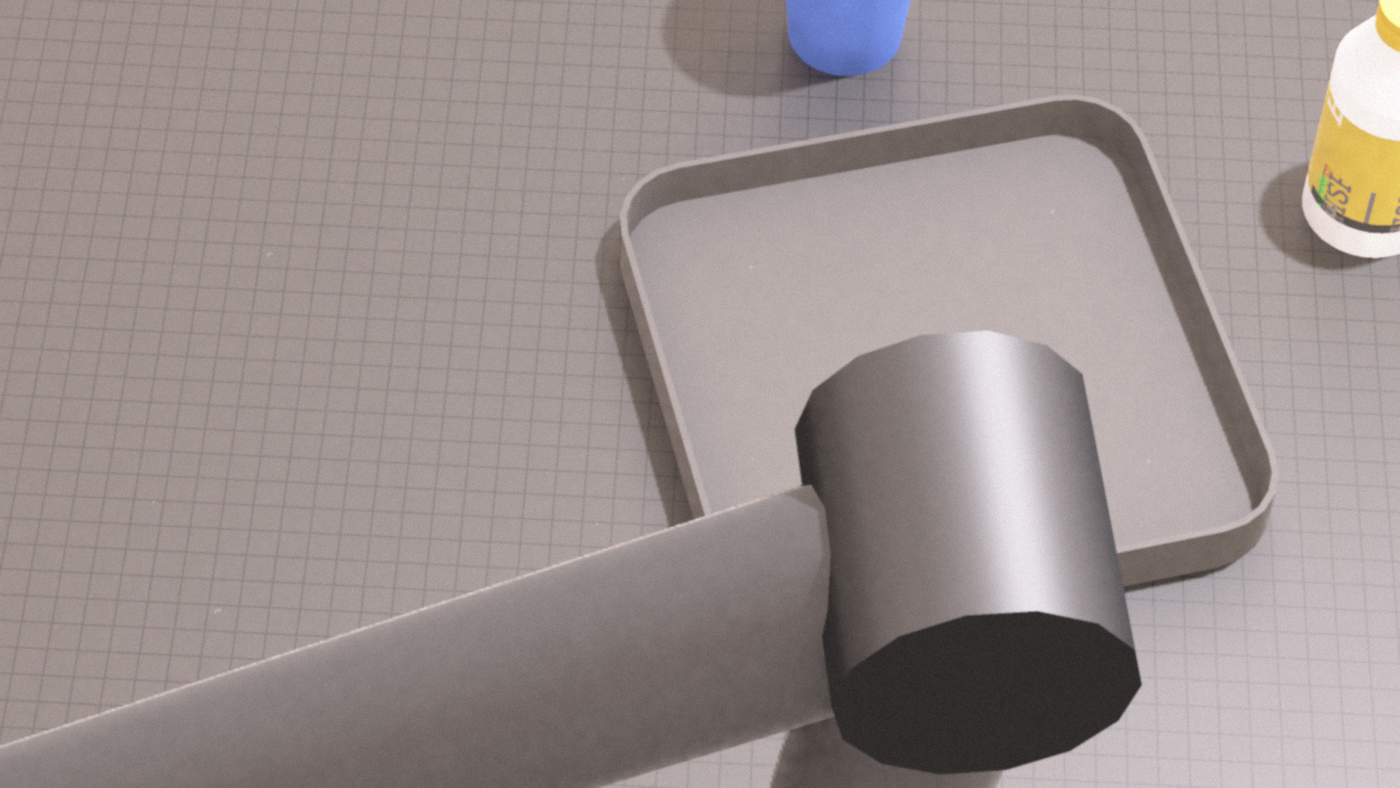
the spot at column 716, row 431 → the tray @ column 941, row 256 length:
0.12 meters
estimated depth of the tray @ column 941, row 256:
1.46 meters
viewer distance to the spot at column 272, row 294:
1.45 meters
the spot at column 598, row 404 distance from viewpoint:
1.42 meters
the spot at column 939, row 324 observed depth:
1.44 meters
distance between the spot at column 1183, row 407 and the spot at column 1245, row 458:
0.03 meters
